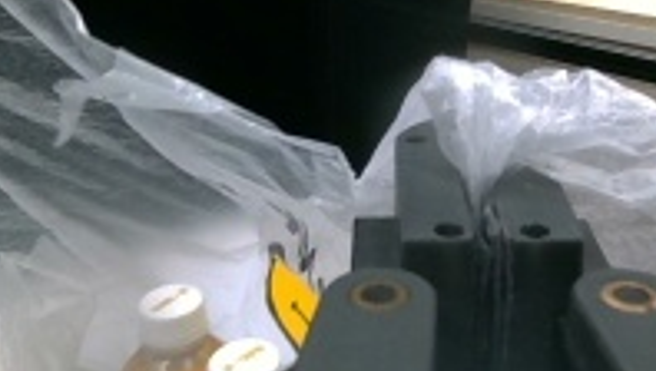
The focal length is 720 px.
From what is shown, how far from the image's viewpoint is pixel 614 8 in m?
1.543

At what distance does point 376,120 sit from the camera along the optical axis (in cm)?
169.6

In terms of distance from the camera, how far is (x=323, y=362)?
0.062 m

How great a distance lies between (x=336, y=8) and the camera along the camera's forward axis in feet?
5.324

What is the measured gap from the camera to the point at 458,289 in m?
0.083

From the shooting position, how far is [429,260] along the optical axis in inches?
3.28
